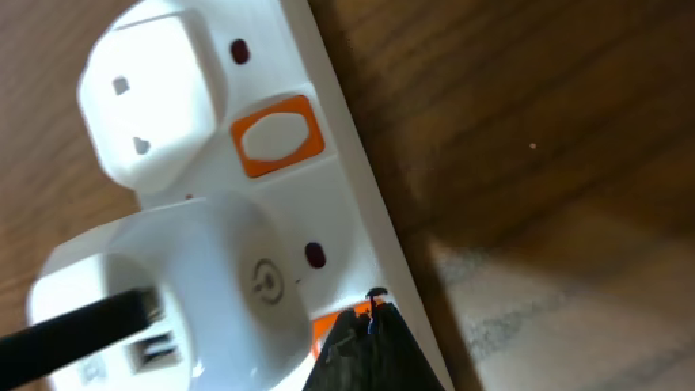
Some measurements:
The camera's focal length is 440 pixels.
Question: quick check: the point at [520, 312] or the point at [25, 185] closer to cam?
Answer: The point at [520, 312]

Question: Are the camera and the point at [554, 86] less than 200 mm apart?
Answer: Yes

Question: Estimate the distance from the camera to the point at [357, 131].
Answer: 129 mm

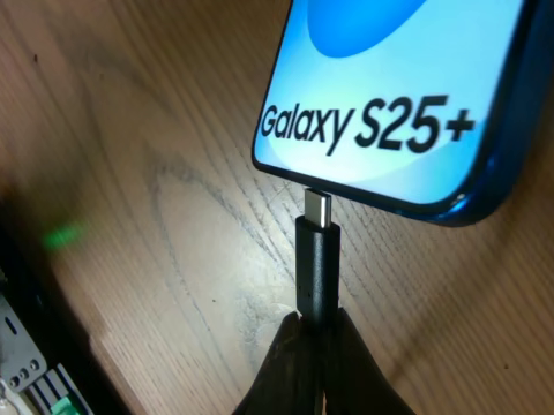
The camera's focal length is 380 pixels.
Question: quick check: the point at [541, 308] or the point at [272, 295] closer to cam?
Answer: The point at [541, 308]

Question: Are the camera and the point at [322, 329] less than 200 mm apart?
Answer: Yes

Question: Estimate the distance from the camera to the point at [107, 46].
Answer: 236 mm

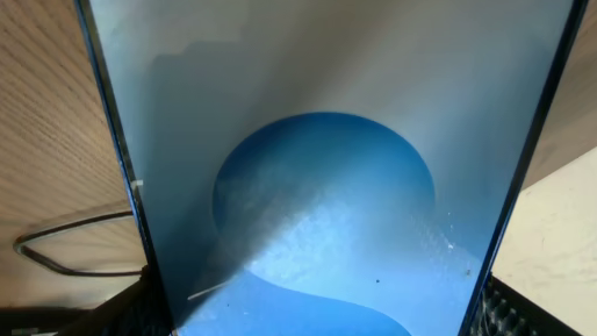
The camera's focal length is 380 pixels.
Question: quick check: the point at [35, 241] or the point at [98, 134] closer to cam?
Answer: The point at [98, 134]

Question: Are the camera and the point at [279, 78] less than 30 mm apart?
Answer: No

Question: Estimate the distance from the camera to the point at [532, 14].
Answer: 58 mm

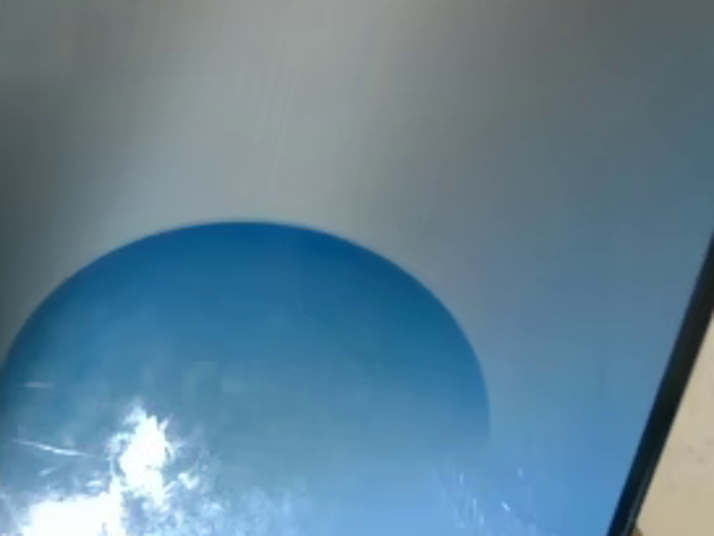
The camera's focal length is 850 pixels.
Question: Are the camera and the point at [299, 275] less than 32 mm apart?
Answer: No

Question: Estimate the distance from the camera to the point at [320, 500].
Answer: 79 mm

